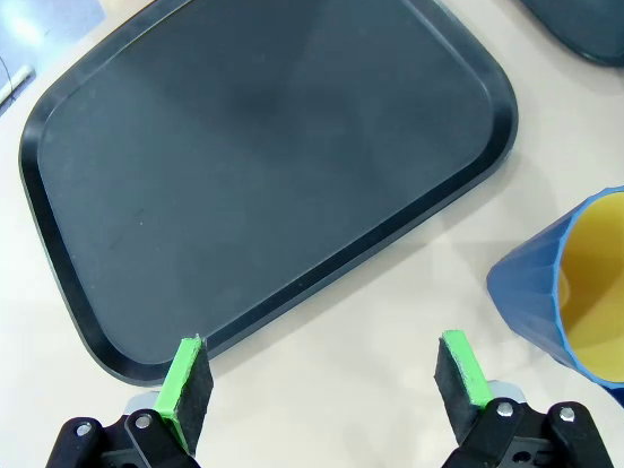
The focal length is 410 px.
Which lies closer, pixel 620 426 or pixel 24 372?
pixel 620 426

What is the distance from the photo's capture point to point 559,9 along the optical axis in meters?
0.249

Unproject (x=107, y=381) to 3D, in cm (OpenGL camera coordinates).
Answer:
(-15.4, -11.1, -26.9)

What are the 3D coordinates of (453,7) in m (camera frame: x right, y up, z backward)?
(0.107, 0.172, -0.265)

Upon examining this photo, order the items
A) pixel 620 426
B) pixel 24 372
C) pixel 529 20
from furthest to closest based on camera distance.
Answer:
pixel 24 372, pixel 529 20, pixel 620 426

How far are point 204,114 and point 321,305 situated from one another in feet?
0.510

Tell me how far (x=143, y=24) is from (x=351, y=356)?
30.5cm

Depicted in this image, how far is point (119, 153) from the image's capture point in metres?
0.283

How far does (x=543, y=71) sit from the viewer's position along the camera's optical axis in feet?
0.820

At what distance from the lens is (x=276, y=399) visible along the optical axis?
9.88 inches

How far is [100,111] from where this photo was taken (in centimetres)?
29.1

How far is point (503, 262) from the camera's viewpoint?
0.217m

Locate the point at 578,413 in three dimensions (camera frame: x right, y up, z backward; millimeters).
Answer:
(68, -47, -83)

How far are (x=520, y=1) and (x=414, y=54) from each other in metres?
0.109

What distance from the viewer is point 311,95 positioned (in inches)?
10.51

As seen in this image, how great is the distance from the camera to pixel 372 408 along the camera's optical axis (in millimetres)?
242

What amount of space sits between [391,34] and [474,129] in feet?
0.297

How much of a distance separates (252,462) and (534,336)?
0.198 m

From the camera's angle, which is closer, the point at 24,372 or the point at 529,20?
the point at 529,20

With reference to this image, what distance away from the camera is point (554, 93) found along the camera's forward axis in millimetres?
247

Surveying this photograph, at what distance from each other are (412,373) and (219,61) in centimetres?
25.5

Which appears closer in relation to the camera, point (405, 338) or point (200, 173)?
point (405, 338)

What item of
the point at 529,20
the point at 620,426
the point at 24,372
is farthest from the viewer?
the point at 24,372
